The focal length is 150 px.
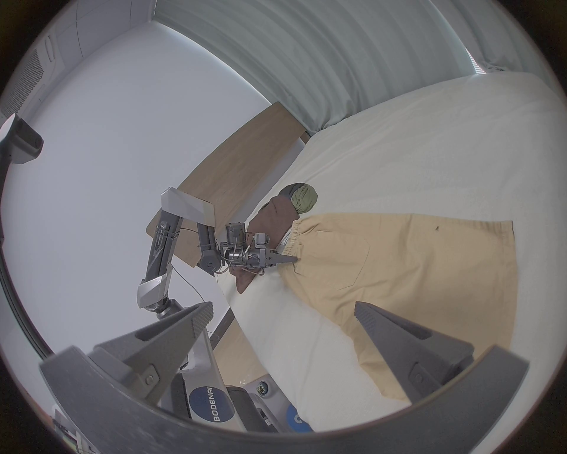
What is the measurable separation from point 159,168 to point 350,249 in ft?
3.844

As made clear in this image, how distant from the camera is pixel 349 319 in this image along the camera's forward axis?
0.653ft

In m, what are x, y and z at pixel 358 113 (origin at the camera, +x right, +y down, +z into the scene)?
(0.566, -0.855, 0.912)

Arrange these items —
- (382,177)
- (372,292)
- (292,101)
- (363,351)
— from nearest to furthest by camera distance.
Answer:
(363,351), (372,292), (382,177), (292,101)

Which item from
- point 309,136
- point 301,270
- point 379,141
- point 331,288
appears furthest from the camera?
point 309,136

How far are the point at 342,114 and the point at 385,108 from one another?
42.6cm

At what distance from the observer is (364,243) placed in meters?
0.273

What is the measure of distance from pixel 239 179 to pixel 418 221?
3.368 ft

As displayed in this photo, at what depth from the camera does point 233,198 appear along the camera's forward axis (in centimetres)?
100.3

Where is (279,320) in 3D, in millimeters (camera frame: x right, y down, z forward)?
(-7, 221, 332)

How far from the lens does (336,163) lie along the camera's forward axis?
2.064ft

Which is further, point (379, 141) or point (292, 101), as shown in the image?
point (292, 101)

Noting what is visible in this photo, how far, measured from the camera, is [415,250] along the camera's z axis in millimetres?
195

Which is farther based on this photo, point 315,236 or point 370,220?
point 315,236

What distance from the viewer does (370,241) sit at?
10.49 inches

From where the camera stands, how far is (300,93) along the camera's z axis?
102.6 centimetres

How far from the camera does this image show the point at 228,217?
98.4 centimetres

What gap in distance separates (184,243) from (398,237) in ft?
3.366

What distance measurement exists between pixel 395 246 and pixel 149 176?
1.256 meters

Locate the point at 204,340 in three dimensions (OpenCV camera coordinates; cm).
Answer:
(-20.6, 29.6, 32.0)

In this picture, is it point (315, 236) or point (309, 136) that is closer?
point (315, 236)

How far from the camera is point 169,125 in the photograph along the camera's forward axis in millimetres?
808

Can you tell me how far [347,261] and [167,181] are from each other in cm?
111.7
